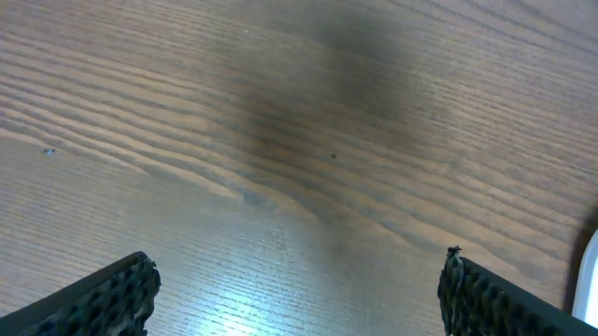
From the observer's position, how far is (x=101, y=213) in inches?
9.05

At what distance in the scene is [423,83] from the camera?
9.86 inches

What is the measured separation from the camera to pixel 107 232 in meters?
0.228

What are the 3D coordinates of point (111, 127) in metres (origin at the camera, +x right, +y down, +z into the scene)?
(-0.151, -0.033, 0.239)

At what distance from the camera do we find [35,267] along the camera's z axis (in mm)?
223

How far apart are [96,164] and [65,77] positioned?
3.06 inches

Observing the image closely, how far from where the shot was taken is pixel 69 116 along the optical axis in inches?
9.41

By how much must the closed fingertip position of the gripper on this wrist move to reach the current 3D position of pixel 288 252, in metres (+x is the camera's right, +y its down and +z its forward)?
(-0.009, 0.030, 0.134)

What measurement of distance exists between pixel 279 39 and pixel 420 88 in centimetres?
12.3

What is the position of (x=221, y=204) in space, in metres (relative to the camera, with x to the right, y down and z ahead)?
(-0.061, 0.028, 0.233)

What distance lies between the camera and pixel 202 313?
0.222 m

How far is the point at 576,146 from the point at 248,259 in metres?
0.281

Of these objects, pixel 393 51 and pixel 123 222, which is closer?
pixel 123 222

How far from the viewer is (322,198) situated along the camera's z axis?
0.236 m

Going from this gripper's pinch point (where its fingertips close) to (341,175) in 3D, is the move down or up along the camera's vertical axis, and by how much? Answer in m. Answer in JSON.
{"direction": "up", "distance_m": 0.028}

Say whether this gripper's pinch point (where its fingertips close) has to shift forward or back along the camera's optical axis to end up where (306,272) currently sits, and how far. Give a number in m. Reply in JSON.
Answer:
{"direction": "forward", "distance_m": 0.133}

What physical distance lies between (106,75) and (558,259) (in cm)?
38.7

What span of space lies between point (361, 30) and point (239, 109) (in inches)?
4.82

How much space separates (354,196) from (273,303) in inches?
3.98

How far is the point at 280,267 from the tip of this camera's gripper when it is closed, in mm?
140

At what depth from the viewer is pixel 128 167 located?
0.235 m

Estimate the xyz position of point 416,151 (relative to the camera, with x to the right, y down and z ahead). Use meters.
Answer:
(0.092, -0.013, 0.243)

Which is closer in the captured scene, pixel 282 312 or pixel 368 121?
pixel 282 312

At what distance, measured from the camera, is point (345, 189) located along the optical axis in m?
0.237

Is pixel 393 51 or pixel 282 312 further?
pixel 393 51
